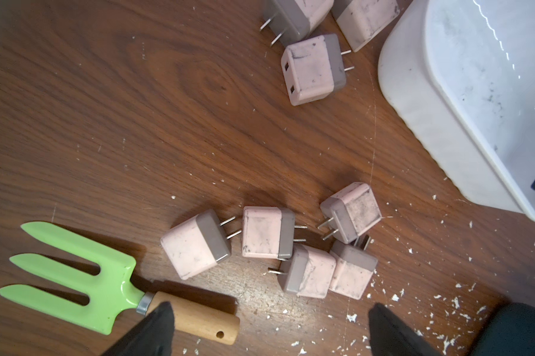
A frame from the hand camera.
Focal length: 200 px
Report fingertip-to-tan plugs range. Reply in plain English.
81 mm away.
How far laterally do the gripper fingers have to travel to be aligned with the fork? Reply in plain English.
157 mm left to line up with the fork.
